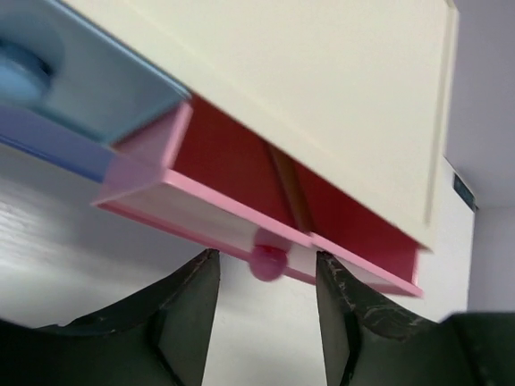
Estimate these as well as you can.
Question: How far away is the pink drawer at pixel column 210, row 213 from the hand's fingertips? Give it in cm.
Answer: 3.7

